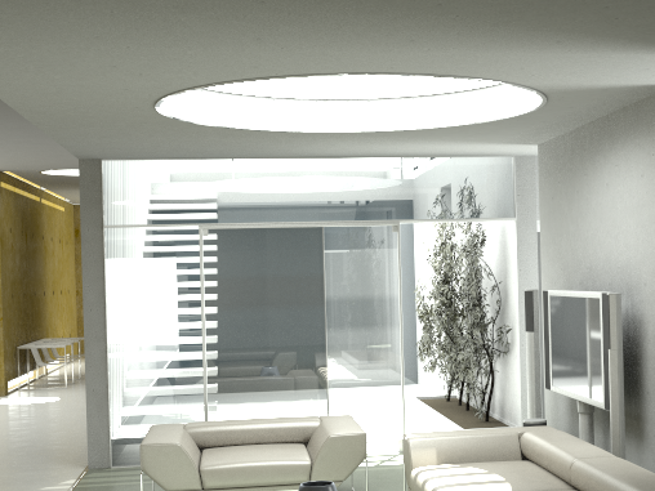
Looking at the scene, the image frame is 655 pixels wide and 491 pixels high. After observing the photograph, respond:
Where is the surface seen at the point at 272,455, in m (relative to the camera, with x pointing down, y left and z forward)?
(1.41, 0.37, 7.73)

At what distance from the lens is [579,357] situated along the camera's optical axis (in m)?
7.89

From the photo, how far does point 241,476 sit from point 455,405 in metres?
5.70

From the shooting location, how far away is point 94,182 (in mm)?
10251

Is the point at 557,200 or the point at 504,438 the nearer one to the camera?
the point at 504,438

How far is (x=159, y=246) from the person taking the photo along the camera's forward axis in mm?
10278

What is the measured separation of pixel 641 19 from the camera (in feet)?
16.1

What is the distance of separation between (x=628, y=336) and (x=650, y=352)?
413 mm

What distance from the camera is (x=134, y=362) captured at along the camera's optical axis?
10.2 m

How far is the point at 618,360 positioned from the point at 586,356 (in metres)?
0.89

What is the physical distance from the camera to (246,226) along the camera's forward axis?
10.3m

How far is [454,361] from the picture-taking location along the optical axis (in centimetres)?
1189

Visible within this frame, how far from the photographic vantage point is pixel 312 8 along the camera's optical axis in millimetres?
4650

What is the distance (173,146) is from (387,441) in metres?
3.27

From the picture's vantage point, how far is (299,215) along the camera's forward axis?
10.4 m

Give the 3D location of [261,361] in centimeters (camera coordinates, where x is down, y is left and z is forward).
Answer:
(104, 59, 1028)

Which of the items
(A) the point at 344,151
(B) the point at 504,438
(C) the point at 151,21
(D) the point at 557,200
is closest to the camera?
(C) the point at 151,21

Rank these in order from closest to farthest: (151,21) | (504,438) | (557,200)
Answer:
1. (151,21)
2. (504,438)
3. (557,200)

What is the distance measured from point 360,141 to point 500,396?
11.4ft

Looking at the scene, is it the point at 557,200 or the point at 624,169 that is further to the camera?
the point at 557,200

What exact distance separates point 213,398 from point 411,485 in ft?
11.8

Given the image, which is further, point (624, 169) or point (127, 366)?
point (127, 366)

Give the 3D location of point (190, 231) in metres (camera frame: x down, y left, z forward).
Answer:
(-0.12, 1.20, 10.30)
